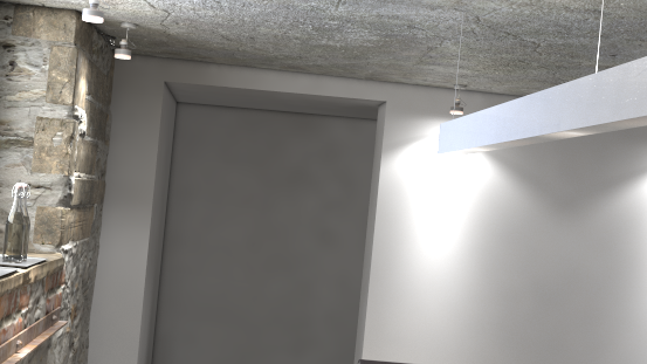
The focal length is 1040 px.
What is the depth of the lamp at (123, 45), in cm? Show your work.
Endpoints: (125, 22), (122, 60)
True span ≈ 17.6 cm
Apparent span = √((125 − 122)² + (60 − 22)²) = 38 px
Distance from the camera = focal length × true span / apparent span = 1040 × 17.6 / 38 = 481.7 cm
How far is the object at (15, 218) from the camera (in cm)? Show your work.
Endpoints: (20, 182), (13, 263)
True span ≈ 30.8 cm
Apparent span = √((20 − 13)² + (263 − 182)²) = 81 px
Distance from the camera = focal length × true span / apparent span = 1040 × 30.8 / 81 = 395.5 cm
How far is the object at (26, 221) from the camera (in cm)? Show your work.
Endpoints: (26, 185), (25, 258)
True span ≈ 28.1 cm
Apparent span = √((26 − 25)² + (258 − 185)²) = 73 px
Distance from the camera = focal length × true span / apparent span = 1040 × 28.1 / 73 = 400.3 cm
